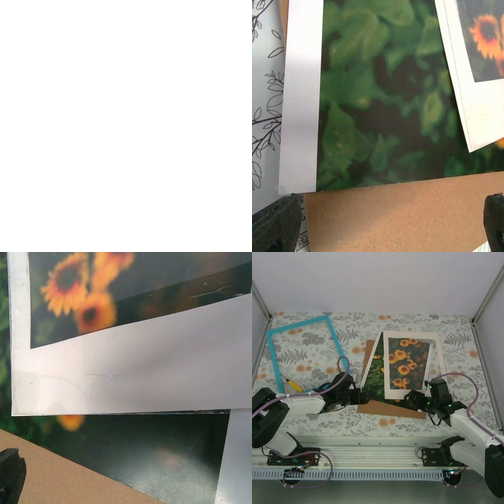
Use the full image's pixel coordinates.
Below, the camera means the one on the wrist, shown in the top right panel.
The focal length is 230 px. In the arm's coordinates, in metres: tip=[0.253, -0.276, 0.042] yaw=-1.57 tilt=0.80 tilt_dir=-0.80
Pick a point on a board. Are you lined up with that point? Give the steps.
Board: pixel (416, 210)
Spot straight below the gripper: (356, 195)
Offset right in the picture ≈ 0.041 m
Offset up in the picture ≈ -0.015 m
Picture right, in the arm's axes = (cos(yaw), sin(yaw)) = (cos(-1.57), sin(-1.57)) = (0.001, -1.000)
Picture up, in the arm's axes = (-sin(yaw), cos(yaw)) = (1.000, 0.001)
Move = offset right × picture right + offset up × picture up = 0.041 × (0.001, -1.000) + (-0.015) × (1.000, 0.001) = (-0.015, -0.041) m
Goal = tip + move = (0.253, -0.276) + (-0.015, -0.041) = (0.238, -0.317) m
Length of the move = √((-0.015)² + (-0.041)²) = 0.044 m
Lined up (within 0.02 m)? 0.044 ≥ 0.02, so no
